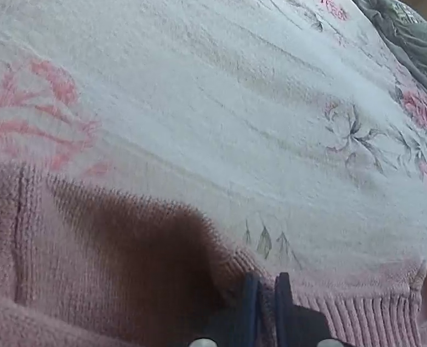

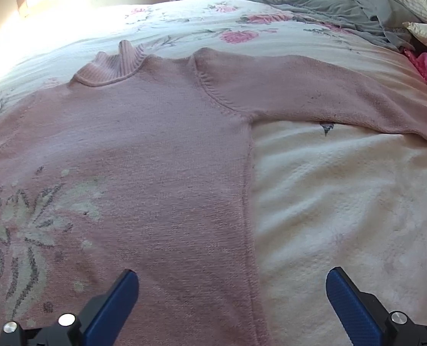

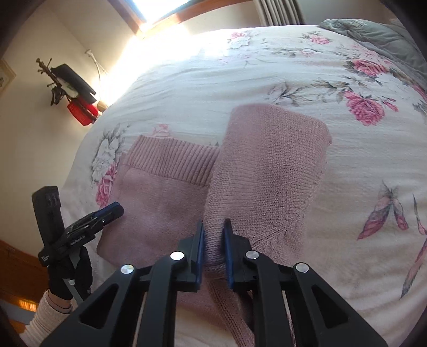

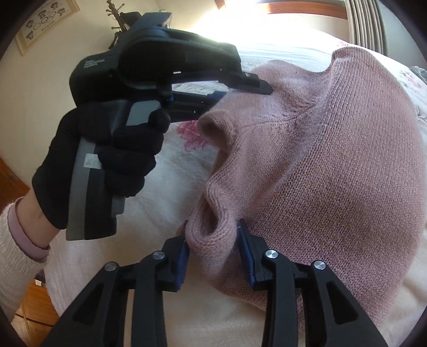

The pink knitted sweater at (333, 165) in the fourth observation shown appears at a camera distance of nine centimetres.
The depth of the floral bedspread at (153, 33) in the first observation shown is twenty centimetres.
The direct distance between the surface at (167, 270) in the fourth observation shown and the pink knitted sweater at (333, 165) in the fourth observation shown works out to twelve centimetres.
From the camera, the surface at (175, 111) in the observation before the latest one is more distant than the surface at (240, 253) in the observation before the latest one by twenty-nine centimetres.
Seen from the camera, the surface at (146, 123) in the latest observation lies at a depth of eleven centimetres.
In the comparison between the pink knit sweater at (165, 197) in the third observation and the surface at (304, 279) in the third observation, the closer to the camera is the surface at (304, 279) in the third observation.
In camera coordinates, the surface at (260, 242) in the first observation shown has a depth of eighteen centimetres.
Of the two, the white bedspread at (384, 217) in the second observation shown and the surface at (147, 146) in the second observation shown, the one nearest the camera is the white bedspread at (384, 217) in the second observation shown.
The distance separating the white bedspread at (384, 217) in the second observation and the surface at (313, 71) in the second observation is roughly twenty-five centimetres.
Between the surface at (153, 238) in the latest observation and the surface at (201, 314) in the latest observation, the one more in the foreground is the surface at (201, 314) in the latest observation.
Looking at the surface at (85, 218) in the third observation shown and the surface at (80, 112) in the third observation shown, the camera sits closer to the surface at (85, 218) in the third observation shown.
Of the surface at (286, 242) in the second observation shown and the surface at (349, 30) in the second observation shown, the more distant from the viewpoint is the surface at (349, 30) in the second observation shown.
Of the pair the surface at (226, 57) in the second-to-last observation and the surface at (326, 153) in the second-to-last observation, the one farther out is the surface at (226, 57) in the second-to-last observation.
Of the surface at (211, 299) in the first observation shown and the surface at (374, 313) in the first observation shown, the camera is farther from the surface at (374, 313) in the first observation shown.
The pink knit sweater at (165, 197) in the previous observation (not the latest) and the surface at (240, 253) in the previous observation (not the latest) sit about twenty centimetres from each other.
